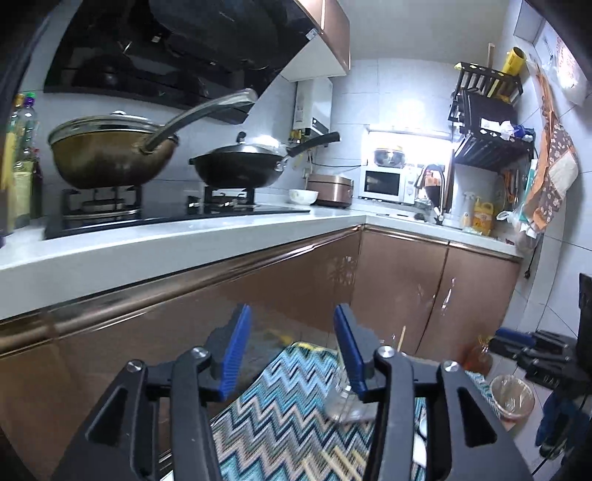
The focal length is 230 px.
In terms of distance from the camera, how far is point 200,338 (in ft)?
0.986

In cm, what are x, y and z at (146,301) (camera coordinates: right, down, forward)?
(-16.6, 5.9, 21.5)

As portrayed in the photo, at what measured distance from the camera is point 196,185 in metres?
0.868

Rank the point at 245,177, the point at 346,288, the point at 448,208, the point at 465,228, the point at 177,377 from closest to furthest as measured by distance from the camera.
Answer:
1. the point at 177,377
2. the point at 245,177
3. the point at 346,288
4. the point at 465,228
5. the point at 448,208

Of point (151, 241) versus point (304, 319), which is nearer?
point (151, 241)

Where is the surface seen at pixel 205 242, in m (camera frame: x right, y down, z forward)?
(-0.111, -0.009, 0.275)

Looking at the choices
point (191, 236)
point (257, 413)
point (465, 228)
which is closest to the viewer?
point (191, 236)

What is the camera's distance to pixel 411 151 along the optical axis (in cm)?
139.0

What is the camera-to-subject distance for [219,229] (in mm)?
294

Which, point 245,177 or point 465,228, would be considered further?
point 465,228

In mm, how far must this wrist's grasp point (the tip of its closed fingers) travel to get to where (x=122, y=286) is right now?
184

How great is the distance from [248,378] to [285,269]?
259mm

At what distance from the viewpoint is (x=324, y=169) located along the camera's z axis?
169.7 centimetres

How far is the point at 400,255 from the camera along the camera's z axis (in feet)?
3.377

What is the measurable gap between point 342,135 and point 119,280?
177.9 centimetres

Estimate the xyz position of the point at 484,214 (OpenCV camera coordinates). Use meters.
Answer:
(1.269, -0.230, 1.090)

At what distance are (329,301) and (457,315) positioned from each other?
2.347ft

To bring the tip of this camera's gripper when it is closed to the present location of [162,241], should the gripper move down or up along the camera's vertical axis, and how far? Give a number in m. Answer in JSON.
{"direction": "up", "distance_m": 0.043}

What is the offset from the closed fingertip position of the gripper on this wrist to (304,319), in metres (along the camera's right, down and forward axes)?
(0.034, 0.171, 0.519)

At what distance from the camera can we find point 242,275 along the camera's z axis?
364 millimetres

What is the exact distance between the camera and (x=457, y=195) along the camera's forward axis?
1.245 metres

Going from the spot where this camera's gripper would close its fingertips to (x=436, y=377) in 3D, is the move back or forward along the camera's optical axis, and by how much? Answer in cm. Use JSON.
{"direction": "back", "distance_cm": 6.5}

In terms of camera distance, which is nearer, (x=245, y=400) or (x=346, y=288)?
(x=245, y=400)

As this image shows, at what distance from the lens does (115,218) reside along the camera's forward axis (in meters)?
0.275

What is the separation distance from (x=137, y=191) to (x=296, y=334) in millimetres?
571

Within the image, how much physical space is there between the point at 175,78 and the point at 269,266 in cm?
71.3

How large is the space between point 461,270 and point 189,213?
1.130 meters
